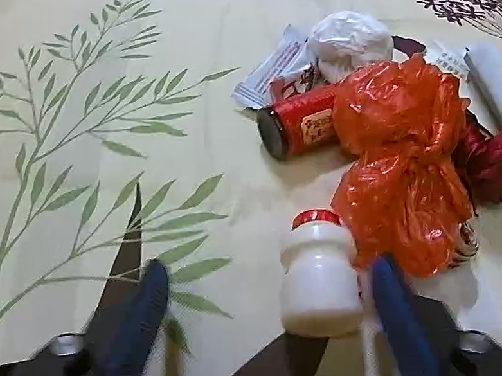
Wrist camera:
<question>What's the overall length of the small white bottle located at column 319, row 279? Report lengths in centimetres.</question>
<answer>4.2 cm end to end.</answer>
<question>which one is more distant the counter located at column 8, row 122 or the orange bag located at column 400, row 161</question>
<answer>The counter is the farther one.</answer>
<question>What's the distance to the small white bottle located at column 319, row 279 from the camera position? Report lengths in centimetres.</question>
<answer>It's about 11.4 cm away.</answer>
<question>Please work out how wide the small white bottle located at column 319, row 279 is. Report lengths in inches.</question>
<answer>I'd estimate 0.9 in.</answer>
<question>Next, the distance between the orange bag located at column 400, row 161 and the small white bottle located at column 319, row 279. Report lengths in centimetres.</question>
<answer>4.8 cm</answer>
